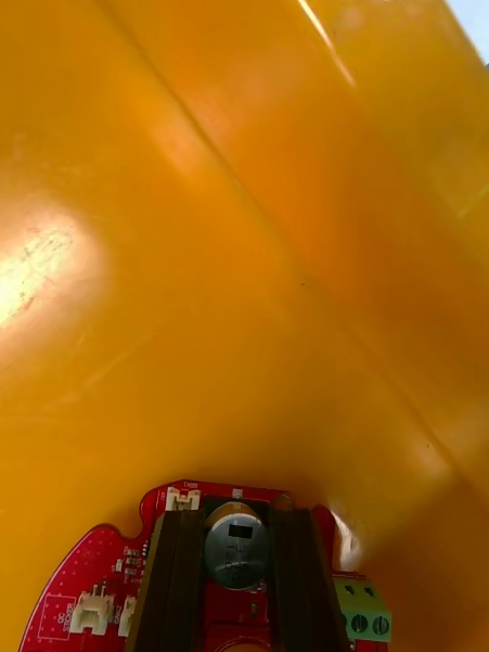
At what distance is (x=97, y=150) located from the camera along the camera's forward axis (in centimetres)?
10.8

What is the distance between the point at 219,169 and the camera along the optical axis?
0.111 metres

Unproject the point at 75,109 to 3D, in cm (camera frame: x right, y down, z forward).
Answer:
(-4.3, -5.5, 10.6)

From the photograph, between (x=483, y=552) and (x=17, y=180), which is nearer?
(x=17, y=180)

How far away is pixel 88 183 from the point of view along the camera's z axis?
0.355 feet

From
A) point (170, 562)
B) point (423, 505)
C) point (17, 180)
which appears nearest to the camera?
point (170, 562)

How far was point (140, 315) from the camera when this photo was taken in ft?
0.370

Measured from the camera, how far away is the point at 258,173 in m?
0.103

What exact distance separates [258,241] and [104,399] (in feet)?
0.194

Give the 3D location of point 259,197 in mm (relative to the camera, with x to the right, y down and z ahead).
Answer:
(4, -33, 109)

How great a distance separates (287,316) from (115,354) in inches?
1.87

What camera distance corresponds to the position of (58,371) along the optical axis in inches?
4.40

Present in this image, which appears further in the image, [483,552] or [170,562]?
[483,552]

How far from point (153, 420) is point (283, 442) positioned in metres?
0.037

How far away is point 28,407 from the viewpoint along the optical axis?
112mm

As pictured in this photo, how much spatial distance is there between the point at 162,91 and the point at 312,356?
0.080 m

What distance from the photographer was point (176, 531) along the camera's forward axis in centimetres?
9.3
